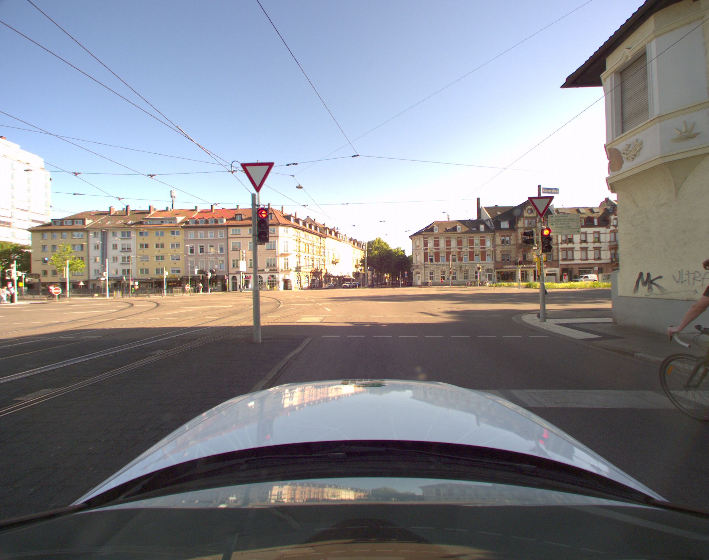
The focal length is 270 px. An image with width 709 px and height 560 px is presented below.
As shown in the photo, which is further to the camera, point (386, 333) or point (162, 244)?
point (162, 244)

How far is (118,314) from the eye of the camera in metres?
13.0

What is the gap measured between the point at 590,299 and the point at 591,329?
1211 centimetres

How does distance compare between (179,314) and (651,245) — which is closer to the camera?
(651,245)

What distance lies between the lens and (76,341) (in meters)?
6.75

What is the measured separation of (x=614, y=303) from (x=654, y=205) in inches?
107

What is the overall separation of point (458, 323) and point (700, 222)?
19.0ft

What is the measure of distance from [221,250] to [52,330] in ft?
179

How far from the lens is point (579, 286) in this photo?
28147 millimetres

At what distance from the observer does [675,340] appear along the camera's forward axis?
112 inches

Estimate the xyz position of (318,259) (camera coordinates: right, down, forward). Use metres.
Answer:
(-11.13, -5.17, 72.57)

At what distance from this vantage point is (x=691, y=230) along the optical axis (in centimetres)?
587

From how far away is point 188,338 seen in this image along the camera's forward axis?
6916 millimetres

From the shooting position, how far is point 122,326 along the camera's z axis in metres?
9.06

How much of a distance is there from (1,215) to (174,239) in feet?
194

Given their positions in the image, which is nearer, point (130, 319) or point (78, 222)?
point (130, 319)

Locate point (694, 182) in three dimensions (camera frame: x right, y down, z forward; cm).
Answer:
(731, -206, 580)

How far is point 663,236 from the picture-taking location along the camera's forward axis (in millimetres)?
6411

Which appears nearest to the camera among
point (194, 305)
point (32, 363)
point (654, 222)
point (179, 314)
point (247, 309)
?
point (32, 363)

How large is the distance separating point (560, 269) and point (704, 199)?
205 feet

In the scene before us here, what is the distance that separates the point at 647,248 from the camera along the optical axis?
6.79 meters

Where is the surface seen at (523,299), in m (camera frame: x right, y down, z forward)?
(10.83, 1.35, 17.46)

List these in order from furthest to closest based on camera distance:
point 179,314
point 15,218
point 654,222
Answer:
point 15,218 > point 179,314 > point 654,222
